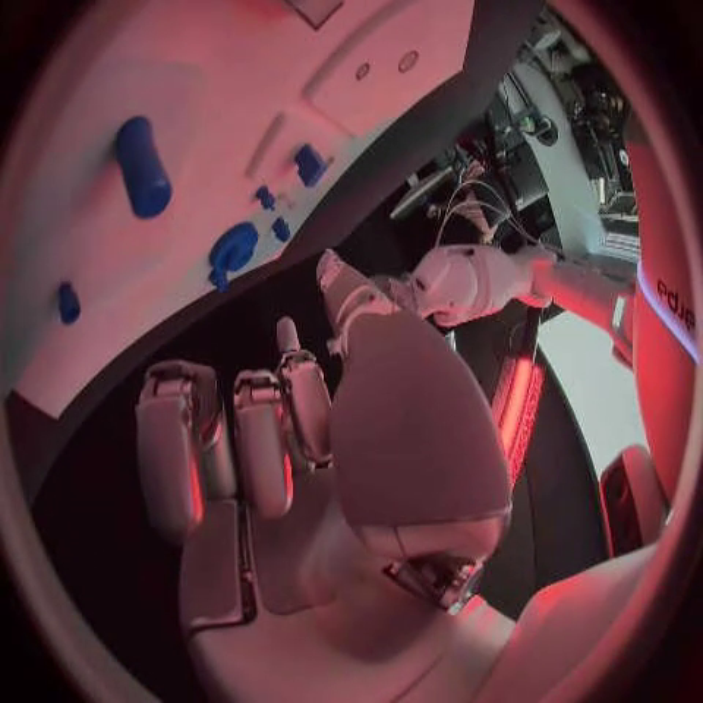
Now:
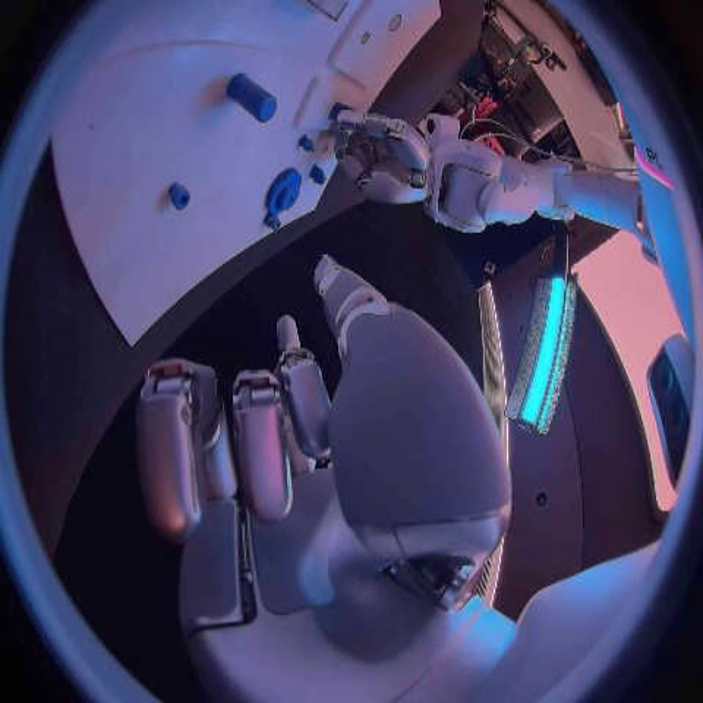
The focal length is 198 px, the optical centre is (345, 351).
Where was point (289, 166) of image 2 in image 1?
[241, 220]
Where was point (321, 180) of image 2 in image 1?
[285, 236]
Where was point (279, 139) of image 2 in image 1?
[224, 192]
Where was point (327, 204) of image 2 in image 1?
[293, 252]
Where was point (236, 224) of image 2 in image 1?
[170, 285]
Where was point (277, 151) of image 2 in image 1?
[222, 205]
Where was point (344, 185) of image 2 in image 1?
[315, 235]
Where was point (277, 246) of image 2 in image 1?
[229, 295]
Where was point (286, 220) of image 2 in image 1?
[240, 271]
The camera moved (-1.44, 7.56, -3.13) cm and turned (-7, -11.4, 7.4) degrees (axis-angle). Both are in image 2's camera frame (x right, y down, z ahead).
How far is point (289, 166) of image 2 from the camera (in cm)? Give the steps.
Match in image 1: (241, 220)
Lens distortion: too large to triangulate
Depth ≈ 21.1 cm
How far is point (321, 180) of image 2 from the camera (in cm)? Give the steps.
Match in image 1: (285, 236)
Lens distortion: too large to triangulate
Depth ≈ 27.1 cm
